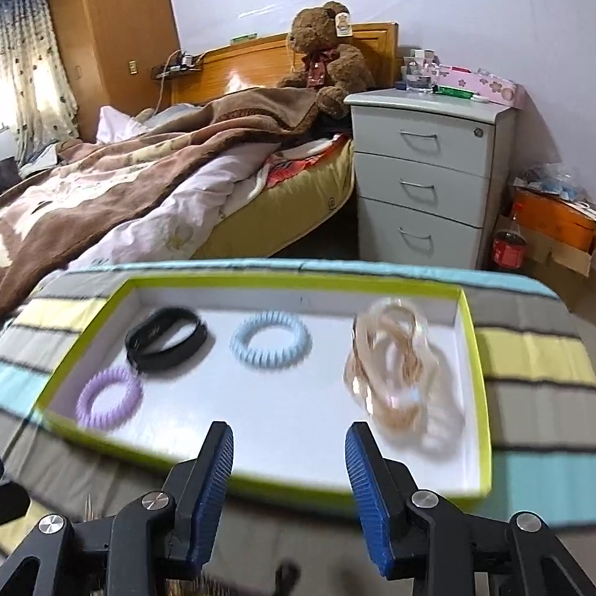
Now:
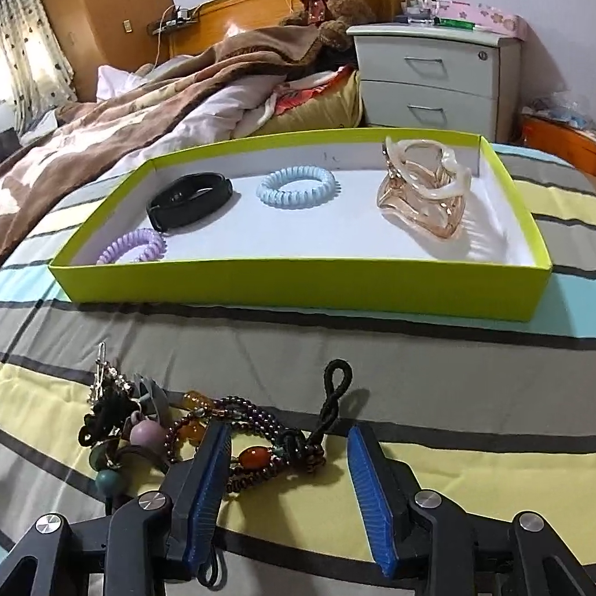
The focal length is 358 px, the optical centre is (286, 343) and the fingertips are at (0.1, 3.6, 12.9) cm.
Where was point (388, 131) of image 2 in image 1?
[364, 277]
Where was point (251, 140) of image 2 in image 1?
[231, 272]
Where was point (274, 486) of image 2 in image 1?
out of view
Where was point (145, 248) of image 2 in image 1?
[122, 396]
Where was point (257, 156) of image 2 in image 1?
[236, 291]
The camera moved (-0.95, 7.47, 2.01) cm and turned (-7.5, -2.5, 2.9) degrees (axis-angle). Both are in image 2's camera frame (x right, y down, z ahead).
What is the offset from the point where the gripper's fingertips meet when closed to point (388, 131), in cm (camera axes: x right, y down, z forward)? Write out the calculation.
In image 1: (364, 277)
Lens distortion: too large to triangulate
Depth ≈ 21.9 cm
Right of the camera ≈ 7.4 cm
Down from the camera ≈ -15.4 cm
From the fingertips = (right, down, depth) - fingertips = (7.4, -15.4, 21.9) - (0.1, 3.6, 12.9) = (7.3, -19.0, 9.0) cm
Would the fingertips close on that exact spot? no
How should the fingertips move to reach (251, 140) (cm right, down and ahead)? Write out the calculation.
In image 1: (231, 272)
Lens distortion: too large to triangulate
Depth ≈ 24.9 cm
Right of the camera ≈ -2.8 cm
Down from the camera ≈ -16.1 cm
From the fingertips = (right, down, depth) - fingertips = (-2.8, -16.1, 24.9) - (0.1, 3.6, 12.9) = (-2.9, -19.7, 12.0) cm
Would the fingertips close on that exact spot? no
